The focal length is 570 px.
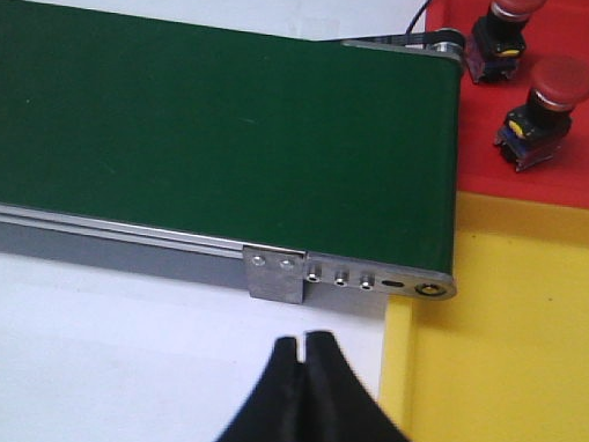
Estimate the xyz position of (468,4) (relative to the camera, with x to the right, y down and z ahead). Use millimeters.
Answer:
(148, -185, 489)

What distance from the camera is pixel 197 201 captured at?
1.029 ft

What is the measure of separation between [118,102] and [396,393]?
233mm

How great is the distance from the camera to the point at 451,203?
1.035ft

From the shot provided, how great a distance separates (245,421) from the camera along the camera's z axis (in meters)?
0.08

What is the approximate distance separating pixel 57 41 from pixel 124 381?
0.22 m

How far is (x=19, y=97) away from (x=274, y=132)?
0.508 feet

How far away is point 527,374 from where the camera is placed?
0.34 metres

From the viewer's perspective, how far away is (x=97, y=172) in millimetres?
321

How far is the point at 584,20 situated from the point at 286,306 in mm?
353

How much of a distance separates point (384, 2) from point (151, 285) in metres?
0.31

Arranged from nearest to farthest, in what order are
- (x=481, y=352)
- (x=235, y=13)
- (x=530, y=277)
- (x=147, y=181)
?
(x=147, y=181), (x=481, y=352), (x=530, y=277), (x=235, y=13)

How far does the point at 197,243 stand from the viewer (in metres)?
0.31

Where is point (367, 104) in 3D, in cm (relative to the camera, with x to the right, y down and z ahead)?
(4.4, -7.1, 34.7)

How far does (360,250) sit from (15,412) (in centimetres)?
21.7

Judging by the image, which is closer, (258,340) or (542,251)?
(258,340)

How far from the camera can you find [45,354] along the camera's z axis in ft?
1.13

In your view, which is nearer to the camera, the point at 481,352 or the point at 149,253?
the point at 481,352

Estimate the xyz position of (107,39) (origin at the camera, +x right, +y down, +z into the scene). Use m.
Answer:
(-0.120, -0.116, 0.368)

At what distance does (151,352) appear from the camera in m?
0.34

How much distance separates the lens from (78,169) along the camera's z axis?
322 mm

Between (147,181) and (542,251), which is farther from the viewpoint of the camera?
(542,251)

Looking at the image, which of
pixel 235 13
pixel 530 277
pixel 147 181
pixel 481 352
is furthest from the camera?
pixel 235 13
